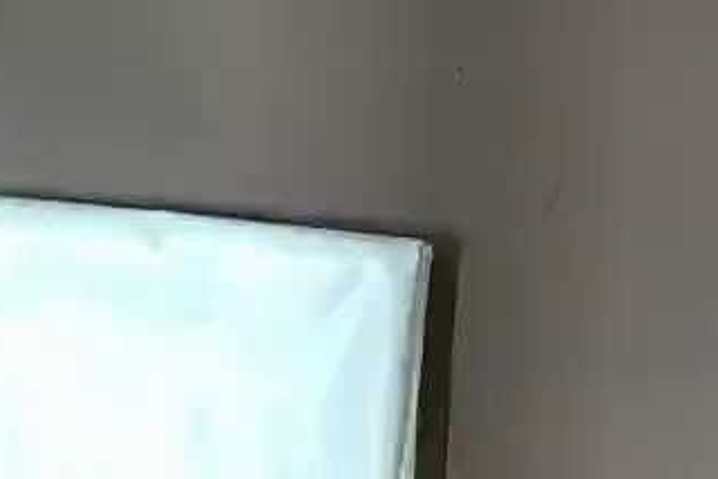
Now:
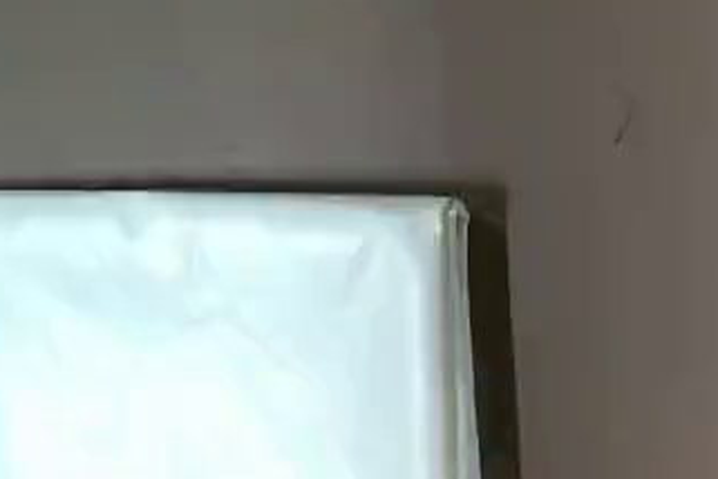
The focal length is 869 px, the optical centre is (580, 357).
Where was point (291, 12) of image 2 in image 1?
[314, 97]
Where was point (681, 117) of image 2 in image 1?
[591, 204]
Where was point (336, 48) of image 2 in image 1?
[345, 127]
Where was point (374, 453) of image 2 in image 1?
[333, 435]
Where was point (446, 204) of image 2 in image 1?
[420, 245]
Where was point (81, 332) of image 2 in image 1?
[83, 324]
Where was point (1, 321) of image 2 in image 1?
[5, 310]
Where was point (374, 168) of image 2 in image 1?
[361, 217]
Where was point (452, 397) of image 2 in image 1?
[406, 391]
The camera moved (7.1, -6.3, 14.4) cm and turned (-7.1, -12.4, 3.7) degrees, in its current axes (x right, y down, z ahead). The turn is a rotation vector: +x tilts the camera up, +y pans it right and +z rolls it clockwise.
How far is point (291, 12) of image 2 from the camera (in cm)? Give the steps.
Same point in image 1: (314, 97)
Lens distortion: small
Corrected for the turn = (314, 97) rotated by (7.1, 12.4, -3.7) degrees = (483, 1)
Parallax in x = 483 - 291 = 192 px
Pixels from centre = 483 - 580 = -97 px
Depth = (focal length × move right - pixels from centre × move ahead) / parallax = (869 × 7.1 - (-97) × 14.4) / 192 = (6169.9 - (-1396.8)) / 192 = 7566.7 / 192 = 39.4 cm
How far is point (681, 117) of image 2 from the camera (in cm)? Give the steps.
Same point in image 1: (591, 204)
Lens distortion: small
Corrected for the turn = (591, 204) rotated by (7.1, 12.4, -3.7) degrees = (772, 77)
Parallax in x = 772 - 681 = 91 px
Pixels from centre = 772 - 580 = 192 px
Depth = (focal length × move right - pixels from centre × move ahead) / parallax = (869 × 7.1 - 192 × 14.4) / 91 = (6169.9 - 2764.8) / 91 = 3405.1 / 91 = 37.4 cm
